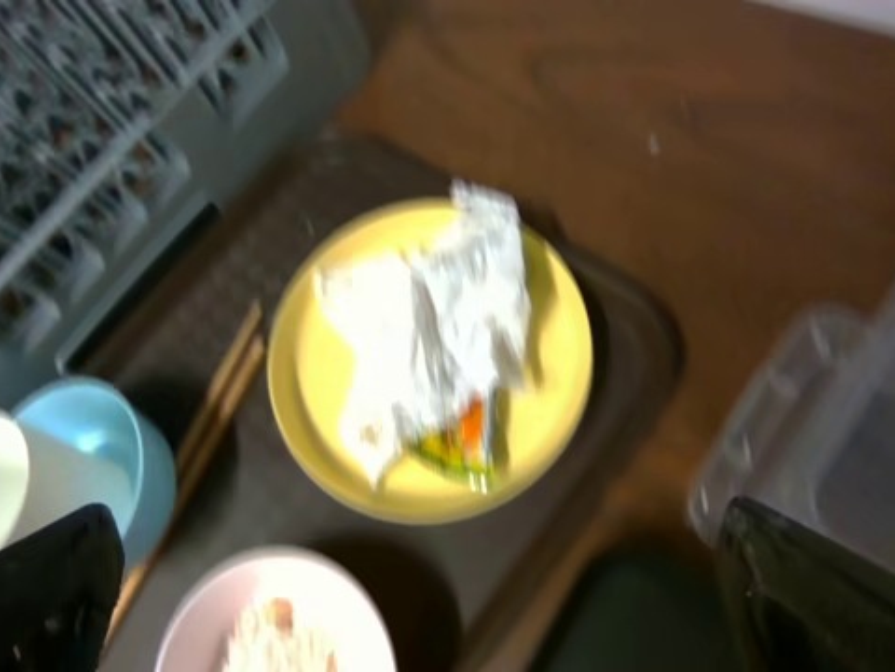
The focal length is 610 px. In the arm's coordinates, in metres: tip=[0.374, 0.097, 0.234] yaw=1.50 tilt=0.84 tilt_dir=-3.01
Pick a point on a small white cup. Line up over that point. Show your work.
Small white cup: pixel (8, 478)
Where the gripper would land: (507, 575)
Offset right in the picture ≈ -0.227 m
Offset up in the picture ≈ 0.038 m
Picture right, in the arm's axes = (cos(yaw), sin(yaw)) = (cos(1.50), sin(1.50)) = (0.071, 0.997)
Picture up, in the arm's axes = (-sin(yaw), cos(yaw)) = (-0.997, 0.071)
Move = offset right × picture right + offset up × picture up = -0.227 × (0.071, 0.997) + 0.038 × (-0.997, 0.071) = (-0.054, -0.224) m
Goal = tip + move = (0.374, 0.097) + (-0.054, -0.224) = (0.320, -0.127) m
Length of the move = √((-0.054)² + (-0.224)²) = 0.230 m
Lined up before moving (within 0.02 m)? 0.230 ≥ 0.02, so no
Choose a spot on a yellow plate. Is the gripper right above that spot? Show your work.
Yellow plate: pixel (422, 497)
Where the gripper would land: (507, 575)
Offset right in the picture ≈ -0.042 m
Offset up in the picture ≈ 0.038 m
Picture right, in the arm's axes = (cos(yaw), sin(yaw)) = (cos(1.50), sin(1.50)) = (0.071, 0.997)
Picture up, in the arm's axes = (-sin(yaw), cos(yaw)) = (-0.997, 0.071)
Move = offset right × picture right + offset up × picture up = -0.042 × (0.071, 0.997) + 0.038 × (-0.997, 0.071) = (-0.041, -0.039) m
Goal = tip + move = (0.374, 0.097) + (-0.041, -0.039) = (0.333, 0.058) m
Length of the move = √((-0.041)² + (-0.039)²) = 0.057 m
Lined up (within 0.02 m)? 0.057 ≥ 0.02, so no
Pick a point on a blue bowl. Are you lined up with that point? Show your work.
Blue bowl: pixel (79, 409)
Where the gripper would land: (507, 575)
Offset right in the picture ≈ -0.245 m
Offset up in the picture ≈ 0.088 m
Picture right, in the arm's axes = (cos(yaw), sin(yaw)) = (cos(1.50), sin(1.50)) = (0.071, 0.997)
Picture up, in the arm's axes = (-sin(yaw), cos(yaw)) = (-0.997, 0.071)
Move = offset right × picture right + offset up × picture up = -0.245 × (0.071, 0.997) + 0.088 × (-0.997, 0.071) = (-0.105, -0.238) m
Goal = tip + move = (0.374, 0.097) + (-0.105, -0.238) = (0.269, -0.141) m
Length of the move = √((-0.105)² + (-0.238)²) = 0.260 m
Lined up (within 0.02 m)? 0.260 ≥ 0.02, so no
